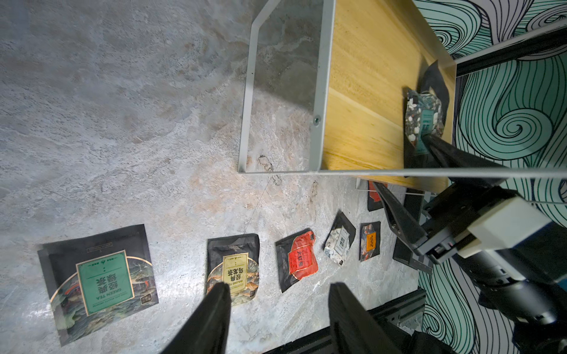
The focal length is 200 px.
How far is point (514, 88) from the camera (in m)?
0.59
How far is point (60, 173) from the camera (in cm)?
18.3
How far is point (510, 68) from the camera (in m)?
0.61
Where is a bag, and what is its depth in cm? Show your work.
Position in the image: (233, 252)
Endpoints: (232, 305), (233, 236)
Span in the image = √((233 - 232)² + (305 - 236)²) = 69 px
Real span ≈ 9.1 cm
Distance = focal length · real span / span in the image = 200 · 9.1 / 69 = 26.4 cm
